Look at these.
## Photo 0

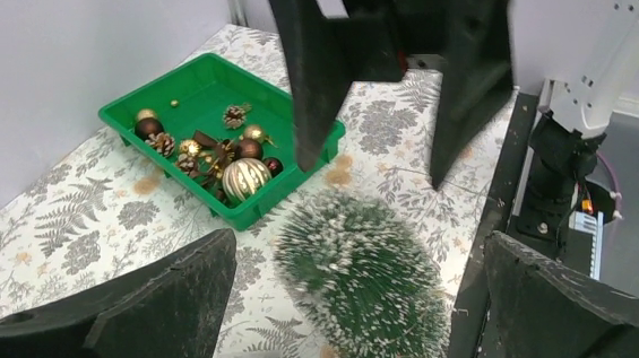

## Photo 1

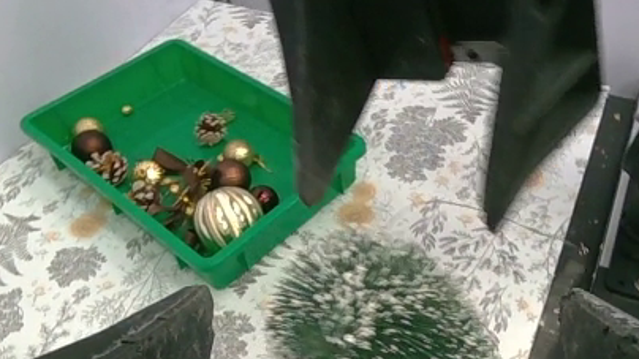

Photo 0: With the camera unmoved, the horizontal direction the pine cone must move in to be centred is right.
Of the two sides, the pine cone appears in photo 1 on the left.
